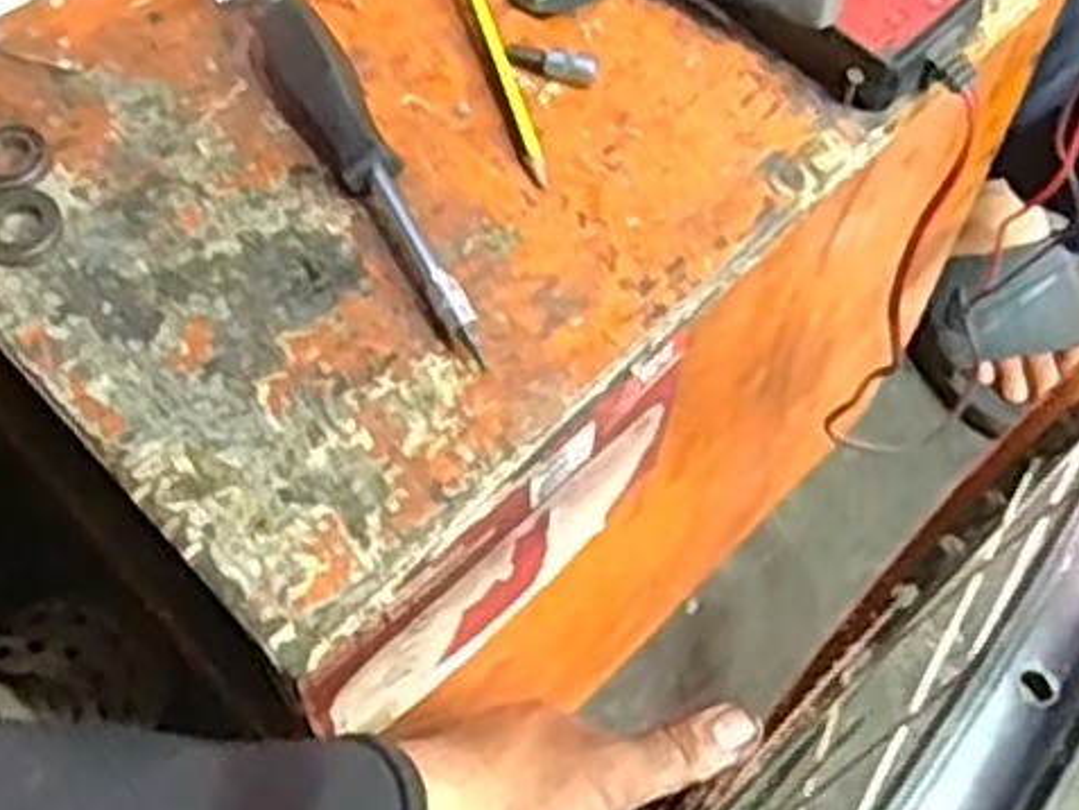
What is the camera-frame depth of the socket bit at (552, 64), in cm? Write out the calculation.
Edge pixels: (507, 51), (597, 74)
Real span across the view: about 3.5 cm
Apparent span = sqrt((597 - 507)^2 + (74 - 51)^2) = 93 px
Focal length: about 1450 px
Distance from the camera = focal length * real span / apparent span = 1450 * 3.5 / 93 = 54.6 cm
